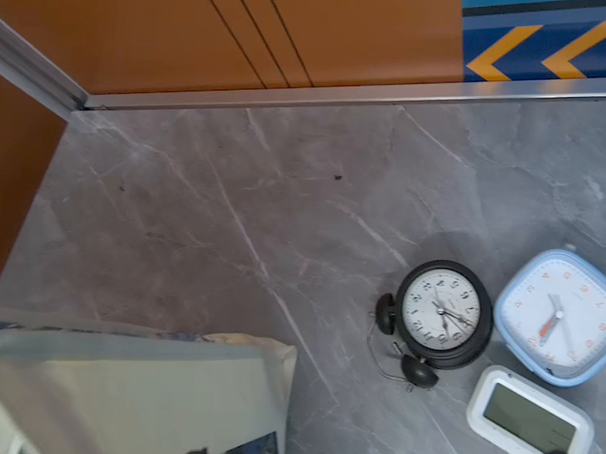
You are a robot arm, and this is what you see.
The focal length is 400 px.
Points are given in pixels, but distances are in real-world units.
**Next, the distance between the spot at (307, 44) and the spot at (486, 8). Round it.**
Approximately 8 in

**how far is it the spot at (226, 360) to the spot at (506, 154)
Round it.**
Approximately 13 in

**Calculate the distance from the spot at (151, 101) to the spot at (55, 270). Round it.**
Approximately 10 in

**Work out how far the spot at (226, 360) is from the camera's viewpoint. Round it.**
Approximately 12 in

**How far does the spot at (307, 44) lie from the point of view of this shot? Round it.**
Approximately 20 in

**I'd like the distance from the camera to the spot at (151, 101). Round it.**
Approximately 26 in

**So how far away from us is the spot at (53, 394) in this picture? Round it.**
Approximately 7 in

